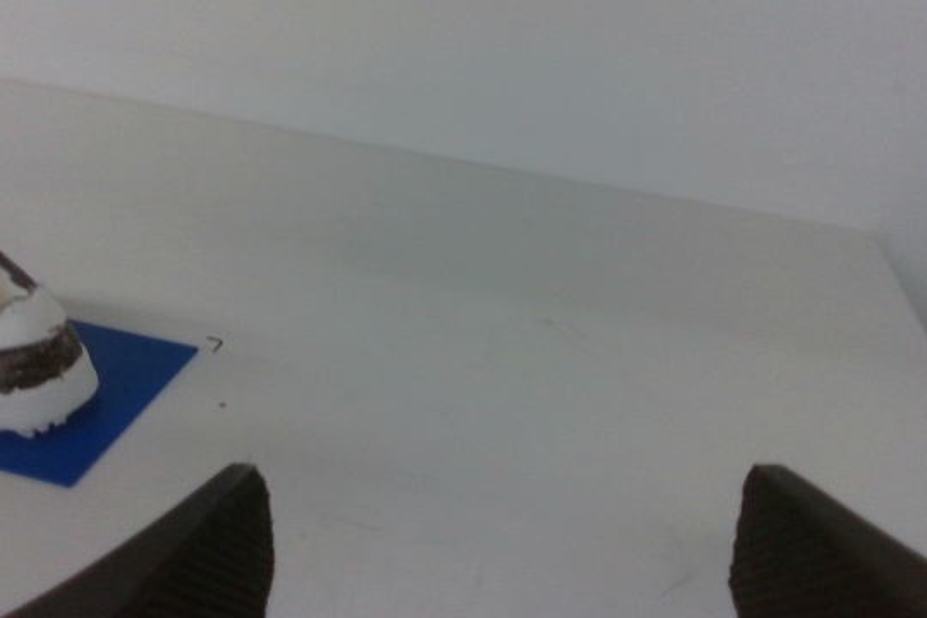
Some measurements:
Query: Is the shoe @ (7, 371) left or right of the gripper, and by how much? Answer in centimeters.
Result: Left by 18.9 cm.
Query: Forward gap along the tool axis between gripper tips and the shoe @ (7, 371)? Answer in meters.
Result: 0.180 m.
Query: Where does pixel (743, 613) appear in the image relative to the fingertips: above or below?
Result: Below.
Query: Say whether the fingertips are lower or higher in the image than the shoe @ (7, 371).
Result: Lower.
